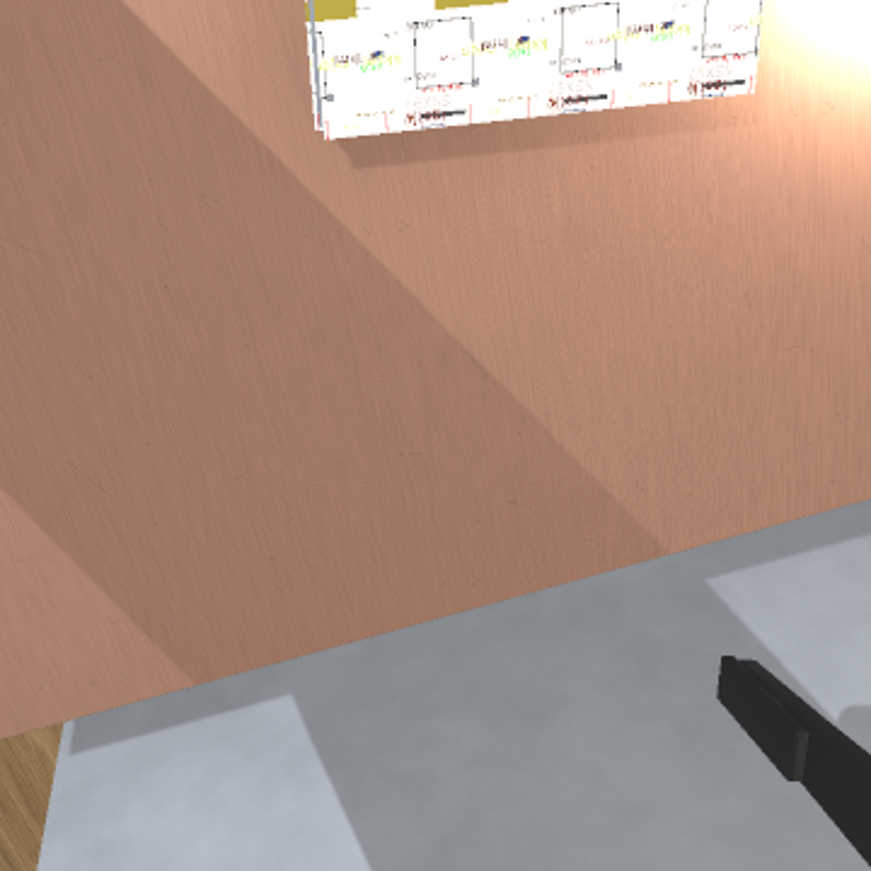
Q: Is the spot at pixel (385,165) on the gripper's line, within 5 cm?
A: no
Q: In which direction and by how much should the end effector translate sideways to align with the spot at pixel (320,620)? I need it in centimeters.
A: 0.6 cm right
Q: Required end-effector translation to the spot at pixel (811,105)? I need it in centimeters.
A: 21.5 cm right; 10.6 cm up; 30.5 cm forward
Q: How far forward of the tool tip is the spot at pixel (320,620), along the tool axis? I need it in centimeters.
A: roughly 33.0 cm
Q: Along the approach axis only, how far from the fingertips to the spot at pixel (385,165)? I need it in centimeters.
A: roughly 28.8 cm
